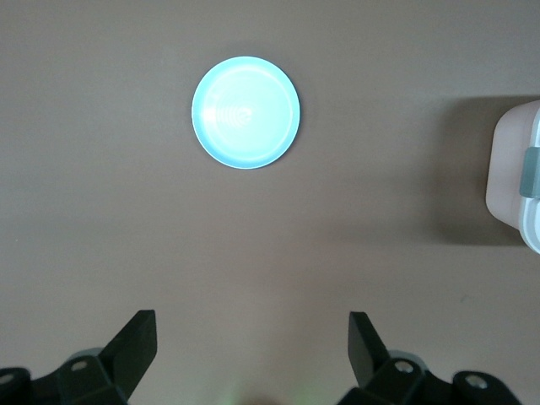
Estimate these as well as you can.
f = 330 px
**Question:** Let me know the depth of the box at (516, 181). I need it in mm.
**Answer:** 462 millimetres

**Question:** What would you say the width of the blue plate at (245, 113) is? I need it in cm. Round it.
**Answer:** 19 centimetres

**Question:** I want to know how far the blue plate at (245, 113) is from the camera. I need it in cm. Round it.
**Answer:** 56 centimetres

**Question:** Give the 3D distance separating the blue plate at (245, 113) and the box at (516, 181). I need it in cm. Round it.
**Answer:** 43 centimetres

